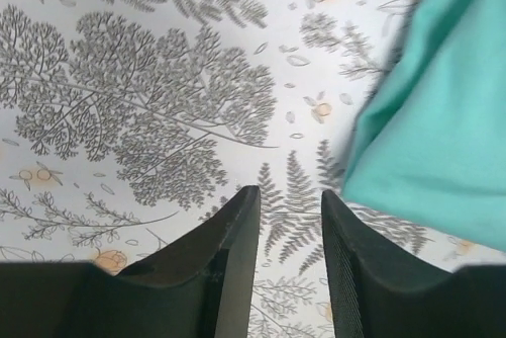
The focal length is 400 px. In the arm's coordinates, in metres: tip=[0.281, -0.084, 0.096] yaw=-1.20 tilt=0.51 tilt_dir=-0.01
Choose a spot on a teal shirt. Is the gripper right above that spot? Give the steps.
Teal shirt: pixel (501, 85)
Spot straight below the gripper: (259, 125)
Gap right in the picture: about 0.122 m
Gap up in the picture: about 0.026 m
Picture right, in the arm's axes = (cos(yaw), sin(yaw)) = (cos(-1.20), sin(-1.20)) = (0.362, -0.932)
Picture up, in the arm's axes = (-sin(yaw), cos(yaw)) = (0.932, 0.362)
Move = gap right * picture right + gap up * picture up = 0.122 * (0.362, -0.932) + 0.026 * (0.932, 0.362) = (0.068, -0.104) m
Target = tip + move = (0.281, -0.084) + (0.068, -0.104) = (0.349, -0.188) m
Distance to move = sqrt(0.068^2 + (-0.104)^2) = 0.124 m
Lined up (within 0.02 m)? 0.124 >= 0.02, so no
